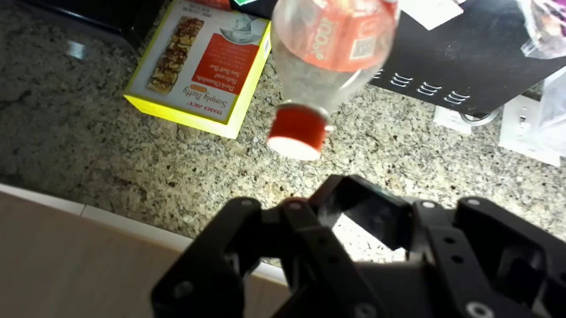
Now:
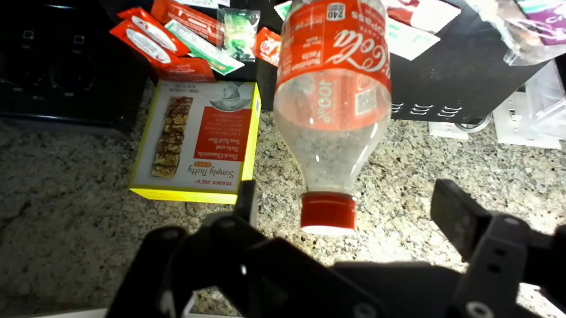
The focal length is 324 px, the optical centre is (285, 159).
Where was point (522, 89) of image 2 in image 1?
[539, 97]
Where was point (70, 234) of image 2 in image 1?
[63, 130]
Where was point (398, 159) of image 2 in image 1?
[394, 137]
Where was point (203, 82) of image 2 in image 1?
[217, 8]
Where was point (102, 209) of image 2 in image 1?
[98, 114]
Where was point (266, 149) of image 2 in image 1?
[268, 95]
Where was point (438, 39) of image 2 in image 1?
[461, 11]
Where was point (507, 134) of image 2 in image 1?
[510, 140]
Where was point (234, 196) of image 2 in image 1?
[222, 125]
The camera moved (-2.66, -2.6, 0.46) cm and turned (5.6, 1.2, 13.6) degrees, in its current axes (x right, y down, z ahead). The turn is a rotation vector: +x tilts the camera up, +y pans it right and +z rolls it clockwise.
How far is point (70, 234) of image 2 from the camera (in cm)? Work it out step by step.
Same point in image 1: (63, 130)
Lens distortion: small
Without the rotation = (63, 130) rotated by (-5.6, -1.2, -13.6) degrees = (55, 216)
Shift in y = 216 - 234 = -18 px
Pixels from centre = 216 - 159 = 57 px
Depth = (focal length * move down - pixels from centre * move ahead) / shift = (324 * (-2.6) - 57 * 0.46) / (-18) = (-842.4 - 26.22) / (-18) = -868.62 / (-18) = 48.3 cm
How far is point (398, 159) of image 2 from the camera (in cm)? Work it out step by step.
Same point in image 1: (394, 137)
Lens distortion: small
Without the rotation = (394, 137) rotated by (-5.6, -1.2, -13.6) degrees = (382, 145)
Shift in x = 382 - 398 = -16 px
Pixels from centre = 382 - 285 = 97 px
Depth = (focal length * move right - pixels from centre * move ahead) / shift = (324 * (-2.66) - 97 * 0.46) / (-16) = (-861.84 - 44.62) / (-16) = -906.46 / (-16) = 56.7 cm
